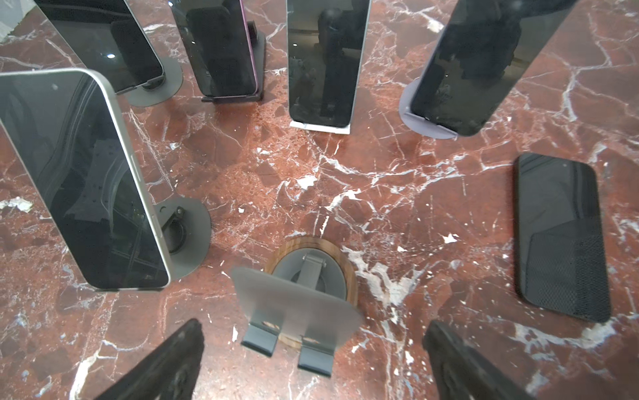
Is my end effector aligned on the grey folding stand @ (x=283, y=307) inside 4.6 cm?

Yes.

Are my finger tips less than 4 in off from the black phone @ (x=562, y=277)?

No.

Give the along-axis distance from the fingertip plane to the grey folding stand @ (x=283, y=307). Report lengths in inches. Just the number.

0.8

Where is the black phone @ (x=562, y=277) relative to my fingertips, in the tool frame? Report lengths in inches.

right 9.1, then down 2.4, then forward 3.5

